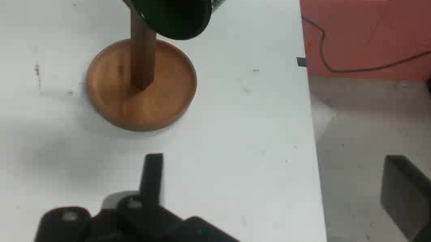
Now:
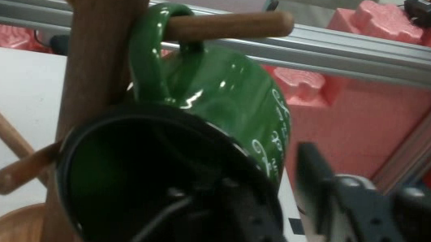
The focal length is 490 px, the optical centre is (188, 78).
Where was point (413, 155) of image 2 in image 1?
out of view
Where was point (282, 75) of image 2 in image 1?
out of view
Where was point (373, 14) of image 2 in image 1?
out of view
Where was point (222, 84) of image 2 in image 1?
out of view
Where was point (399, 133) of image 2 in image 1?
out of view
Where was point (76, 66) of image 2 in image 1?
out of view
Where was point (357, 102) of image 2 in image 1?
out of view
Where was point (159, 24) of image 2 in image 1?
out of view
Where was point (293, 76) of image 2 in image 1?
out of view
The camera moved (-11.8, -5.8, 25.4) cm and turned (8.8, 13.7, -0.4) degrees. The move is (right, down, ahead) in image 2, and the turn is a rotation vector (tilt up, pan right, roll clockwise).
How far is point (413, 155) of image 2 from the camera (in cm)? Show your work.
In image 1: out of view, so can't triangulate
Depth ≈ 119.1 cm
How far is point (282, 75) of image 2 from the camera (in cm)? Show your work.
In image 1: out of view, so can't triangulate
Depth ≈ 105.1 cm
